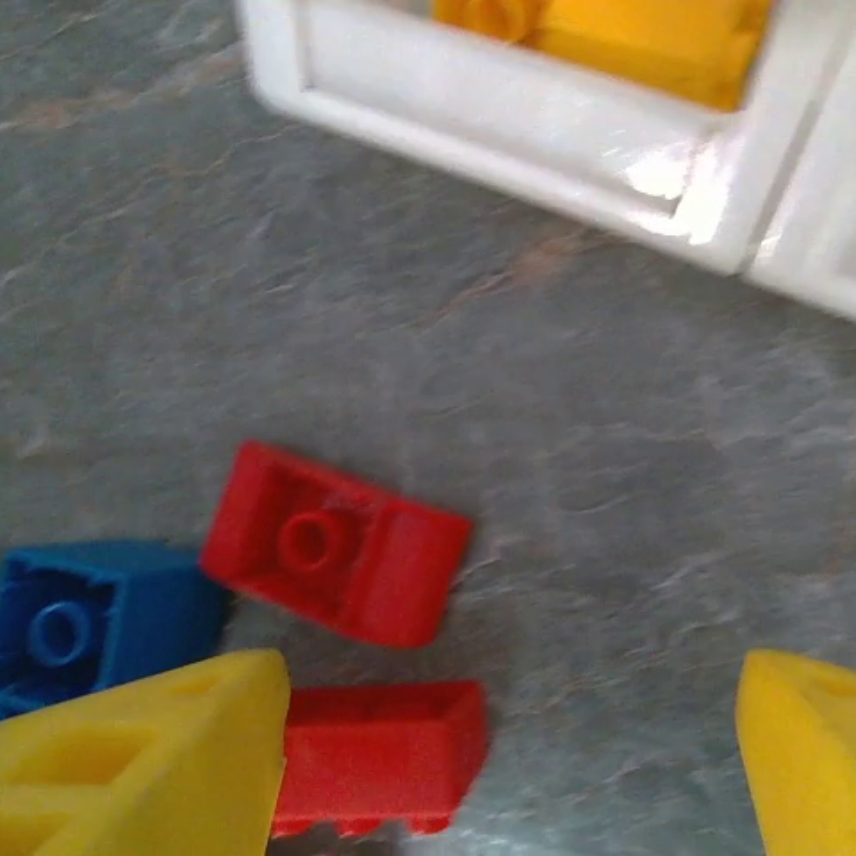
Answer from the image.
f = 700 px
If you cut out the blue lego at (95,616) and the red lego at (355,557) and pasted them in a row keeping their left-to-right order, which would be leftmost, the red lego at (355,557) or the blue lego at (95,616)?
=> the blue lego
Putting the red lego at (355,557) and the blue lego at (95,616) in a lunchbox without changing their sideways order in the image, on which side does the blue lego at (95,616) end up: right or left?
=> left
